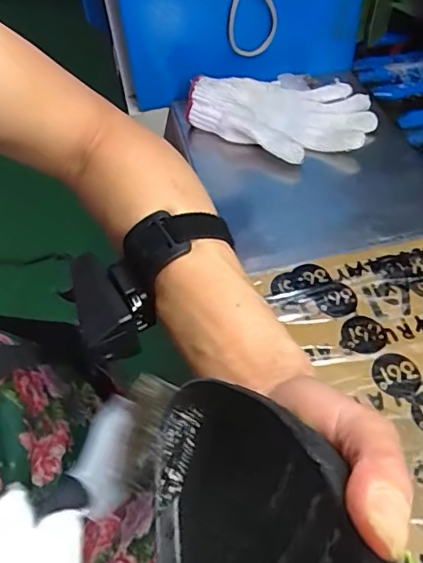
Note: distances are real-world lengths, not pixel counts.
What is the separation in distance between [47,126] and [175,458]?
0.646ft

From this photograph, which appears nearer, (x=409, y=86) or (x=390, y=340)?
(x=390, y=340)

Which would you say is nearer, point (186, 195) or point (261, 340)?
point (261, 340)

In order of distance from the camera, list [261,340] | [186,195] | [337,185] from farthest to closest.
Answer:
[337,185] > [186,195] > [261,340]

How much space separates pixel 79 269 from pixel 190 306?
88mm

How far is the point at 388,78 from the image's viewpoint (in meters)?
0.674

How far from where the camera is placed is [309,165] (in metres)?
0.553

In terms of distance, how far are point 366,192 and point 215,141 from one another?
17.5cm

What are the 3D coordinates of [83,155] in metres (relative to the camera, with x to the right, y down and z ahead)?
(-0.086, -0.085, 0.336)

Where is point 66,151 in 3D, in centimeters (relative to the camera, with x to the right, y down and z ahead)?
(-9.4, -8.5, 32.5)

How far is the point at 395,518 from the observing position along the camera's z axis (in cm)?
15.9

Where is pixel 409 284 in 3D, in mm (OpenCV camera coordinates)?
(166, 0, 441)

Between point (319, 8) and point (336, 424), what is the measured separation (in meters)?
0.606

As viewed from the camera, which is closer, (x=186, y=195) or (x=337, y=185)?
(x=186, y=195)

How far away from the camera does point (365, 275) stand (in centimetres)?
44.9

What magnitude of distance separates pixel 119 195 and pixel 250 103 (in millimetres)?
302

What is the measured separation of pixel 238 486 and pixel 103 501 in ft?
0.185

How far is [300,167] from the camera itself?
21.30 inches

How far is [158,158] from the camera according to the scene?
33.2cm

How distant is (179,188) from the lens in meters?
0.323

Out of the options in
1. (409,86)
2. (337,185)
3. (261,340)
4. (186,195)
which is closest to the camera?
(261,340)

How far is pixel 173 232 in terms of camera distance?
304 mm

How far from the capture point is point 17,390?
15.63 inches
